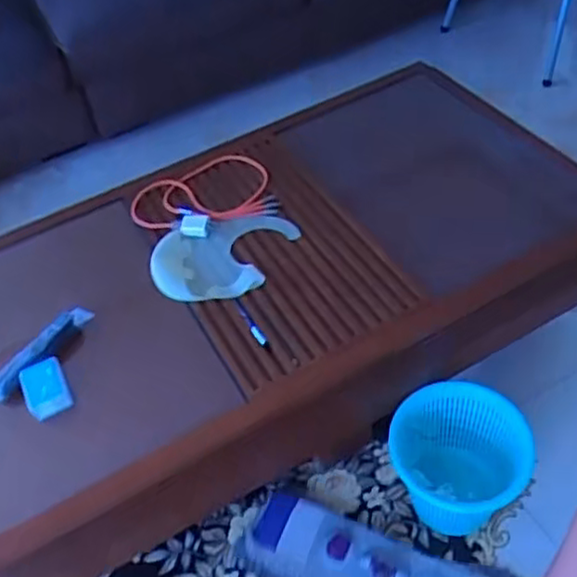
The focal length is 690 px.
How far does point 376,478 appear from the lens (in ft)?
4.629

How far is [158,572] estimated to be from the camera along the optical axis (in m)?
1.347

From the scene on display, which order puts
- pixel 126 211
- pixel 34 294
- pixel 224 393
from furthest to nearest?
1. pixel 34 294
2. pixel 126 211
3. pixel 224 393

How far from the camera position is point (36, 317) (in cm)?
165.6

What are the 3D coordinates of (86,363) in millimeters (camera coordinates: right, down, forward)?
(-364, 134, 1249)

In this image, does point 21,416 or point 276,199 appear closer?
point 21,416

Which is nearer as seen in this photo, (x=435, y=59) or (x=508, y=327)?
(x=508, y=327)

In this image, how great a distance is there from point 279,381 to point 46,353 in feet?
1.394

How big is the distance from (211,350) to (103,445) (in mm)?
256

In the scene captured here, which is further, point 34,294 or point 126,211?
point 34,294

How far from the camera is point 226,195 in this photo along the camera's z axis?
4.938 ft

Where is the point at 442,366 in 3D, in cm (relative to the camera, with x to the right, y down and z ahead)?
(27.9, 14.1, 125.1)

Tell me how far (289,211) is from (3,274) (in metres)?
0.689

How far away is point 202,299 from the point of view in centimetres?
127.9

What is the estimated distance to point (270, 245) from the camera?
1.353 m

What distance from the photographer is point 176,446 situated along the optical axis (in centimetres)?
109.6

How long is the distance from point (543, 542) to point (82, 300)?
1.110 meters

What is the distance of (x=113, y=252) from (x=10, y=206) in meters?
0.625

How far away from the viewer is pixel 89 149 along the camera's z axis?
2245mm

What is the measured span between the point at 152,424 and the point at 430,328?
1.694ft

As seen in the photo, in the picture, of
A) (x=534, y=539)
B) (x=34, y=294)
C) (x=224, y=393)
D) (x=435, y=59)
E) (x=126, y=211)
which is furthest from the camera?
(x=435, y=59)

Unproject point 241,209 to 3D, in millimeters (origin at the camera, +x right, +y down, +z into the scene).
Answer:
(-97, -164, 1420)

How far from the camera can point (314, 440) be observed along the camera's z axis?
1.284 meters
